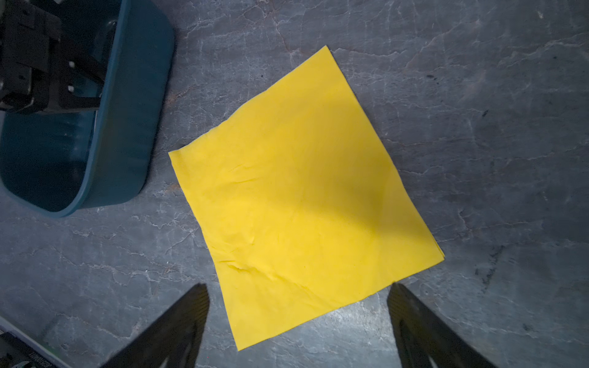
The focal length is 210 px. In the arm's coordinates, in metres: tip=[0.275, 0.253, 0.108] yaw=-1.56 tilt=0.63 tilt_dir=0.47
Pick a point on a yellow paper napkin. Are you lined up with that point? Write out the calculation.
Yellow paper napkin: at (316, 231)
Where the gripper would land if it went straight down: (327, 247)
Offset right in the picture ~ -0.010 m
Offset up in the picture ~ 0.012 m
Picture right, in the arm's axes = (cos(yaw), sin(yaw)) = (cos(-1.56), sin(-1.56)) = (0.011, -1.000)
Picture up, in the arm's axes = (-sin(yaw), cos(yaw)) = (1.000, 0.011)
Move = offset right * picture right + offset up * picture up = -0.010 * (0.011, -1.000) + 0.012 * (1.000, 0.011) = (0.012, 0.010) m
Goal = tip + move = (0.275, 0.253) + (0.012, 0.010) = (0.287, 0.263) m
Distance to move = sqrt(0.012**2 + 0.010**2) = 0.016 m
Lined up (within 0.02 m)? 0.016 < 0.02, so yes
